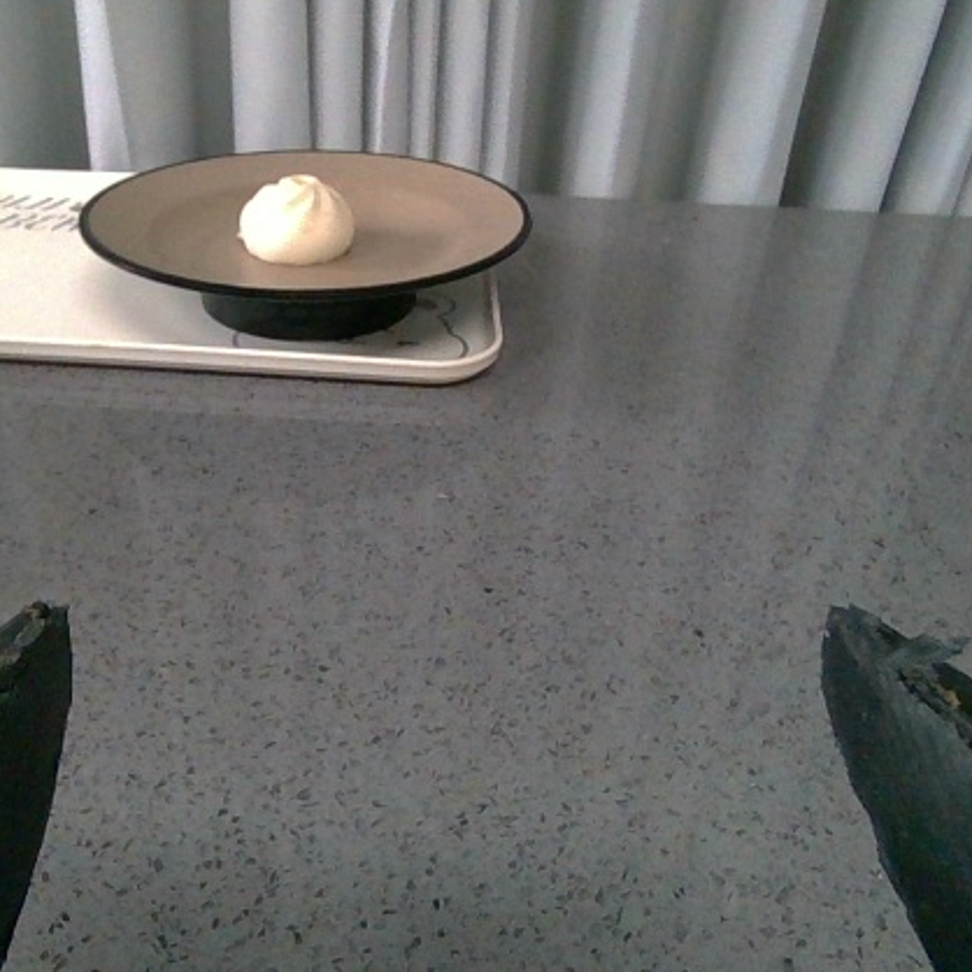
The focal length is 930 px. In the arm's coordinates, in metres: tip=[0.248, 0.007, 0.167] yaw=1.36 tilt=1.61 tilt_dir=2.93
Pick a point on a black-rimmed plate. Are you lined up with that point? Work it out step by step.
Black-rimmed plate: pixel (422, 215)
Spot straight below the gripper: below the picture
Offset right in the picture ~ 0.028 m
Offset up in the picture ~ 0.433 m
Picture right, in the arm's axes = (cos(yaw), sin(yaw)) = (cos(1.36), sin(1.36)) = (0.209, 0.978)
Picture up, in the arm's axes = (-sin(yaw), cos(yaw)) = (-0.978, 0.209)
Move = offset right * picture right + offset up * picture up = 0.028 * (0.209, 0.978) + 0.433 * (-0.978, 0.209) = (-0.418, 0.118) m
Goal = tip + move = (0.248, 0.007) + (-0.418, 0.118) = (-0.170, 0.125) m
Length of the move = sqrt((-0.418)**2 + 0.118**2) = 0.434 m
Lined up (within 0.02 m)? 0.434 >= 0.02, so no
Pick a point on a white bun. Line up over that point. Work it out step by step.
White bun: pixel (298, 219)
Spot straight below the gripper: below the picture
Offset right in the picture ~ -0.037 m
Offset up in the picture ~ 0.373 m
Picture right, in the arm's axes = (cos(yaw), sin(yaw)) = (cos(1.36), sin(1.36)) = (0.209, 0.978)
Picture up, in the arm's axes = (-sin(yaw), cos(yaw)) = (-0.978, 0.209)
Move = offset right * picture right + offset up * picture up = -0.037 * (0.209, 0.978) + 0.373 * (-0.978, 0.209) = (-0.373, 0.042) m
Goal = tip + move = (0.248, 0.007) + (-0.373, 0.042) = (-0.125, 0.049) m
Length of the move = sqrt((-0.373)**2 + 0.042**2) = 0.375 m
Lined up already (within 0.02 m)? 0.375 >= 0.02, so no
